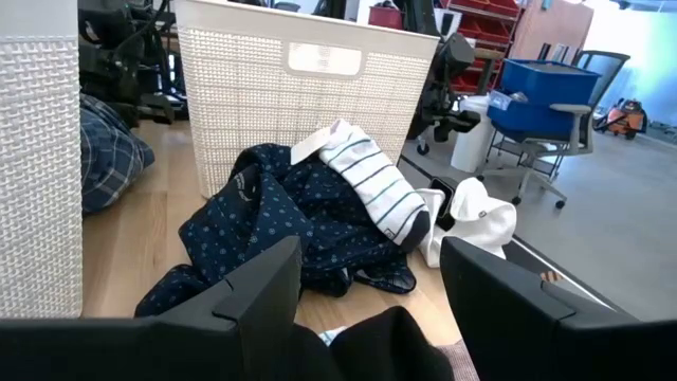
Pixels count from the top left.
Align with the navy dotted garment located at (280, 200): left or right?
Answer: left
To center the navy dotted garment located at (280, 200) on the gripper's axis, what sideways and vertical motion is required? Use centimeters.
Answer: 6.8 centimeters left, 6.0 centimeters down
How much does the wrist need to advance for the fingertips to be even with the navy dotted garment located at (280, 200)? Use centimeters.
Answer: approx. 20.3 centimeters
